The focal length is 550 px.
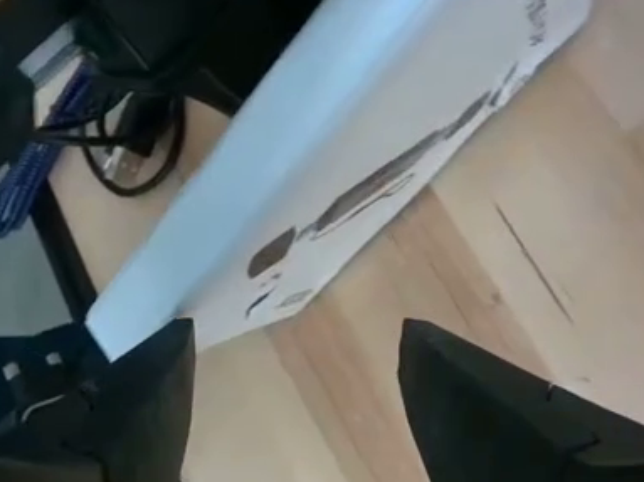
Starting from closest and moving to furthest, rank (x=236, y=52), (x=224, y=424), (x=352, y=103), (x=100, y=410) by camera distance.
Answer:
(x=100, y=410) → (x=352, y=103) → (x=236, y=52) → (x=224, y=424)

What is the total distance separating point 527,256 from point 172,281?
0.319 ft

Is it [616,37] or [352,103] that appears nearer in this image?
[352,103]

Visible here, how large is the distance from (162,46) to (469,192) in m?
0.09

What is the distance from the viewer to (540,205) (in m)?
0.15

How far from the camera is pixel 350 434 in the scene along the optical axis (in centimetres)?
17.6

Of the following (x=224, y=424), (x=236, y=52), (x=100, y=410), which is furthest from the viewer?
(x=224, y=424)

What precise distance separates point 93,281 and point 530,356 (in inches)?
6.84

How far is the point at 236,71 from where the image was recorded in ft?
0.42

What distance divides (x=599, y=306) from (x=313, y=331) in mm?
82

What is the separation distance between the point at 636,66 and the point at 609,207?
35 millimetres

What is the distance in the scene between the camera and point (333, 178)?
112 mm

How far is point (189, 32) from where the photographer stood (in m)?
0.12

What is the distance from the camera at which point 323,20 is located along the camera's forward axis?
0.09 m

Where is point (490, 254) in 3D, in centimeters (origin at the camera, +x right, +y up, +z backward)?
(4.6, -0.4, -15.9)

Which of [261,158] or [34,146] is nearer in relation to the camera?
[261,158]

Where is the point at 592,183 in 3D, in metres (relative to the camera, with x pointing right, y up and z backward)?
(0.068, 0.014, -0.149)

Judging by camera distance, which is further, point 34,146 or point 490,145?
point 34,146

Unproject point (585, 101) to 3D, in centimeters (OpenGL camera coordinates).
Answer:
(6.7, 3.6, -15.0)

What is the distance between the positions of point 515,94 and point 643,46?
3.0 cm

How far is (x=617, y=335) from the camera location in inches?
5.76

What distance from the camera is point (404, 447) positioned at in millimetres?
169

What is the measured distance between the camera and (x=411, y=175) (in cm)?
14.8
